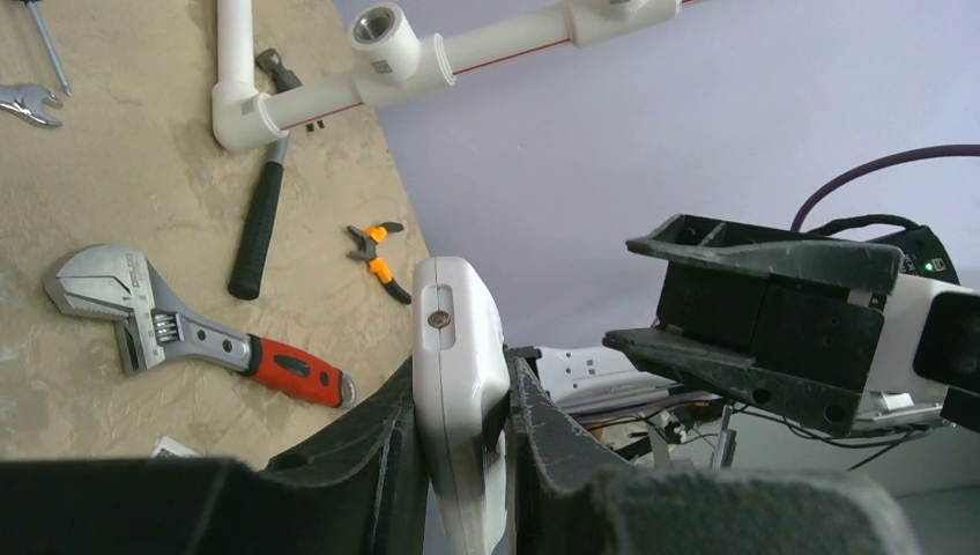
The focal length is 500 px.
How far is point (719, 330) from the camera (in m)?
0.255
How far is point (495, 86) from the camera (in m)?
0.707
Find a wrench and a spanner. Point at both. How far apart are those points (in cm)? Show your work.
Wrench: pixel (29, 104), depth ~ 24.3 cm
Spanner: pixel (103, 283), depth ~ 24.4 cm
Gap across the image ~ 9.5 cm
Depth gap = 24.4 - 24.3 = 0.1 cm
Distance = sqrt(gap across the image**2 + depth gap**2) = sqrt(9.5**2 + 0.1**2) = 9.5 cm
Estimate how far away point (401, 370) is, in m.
0.129
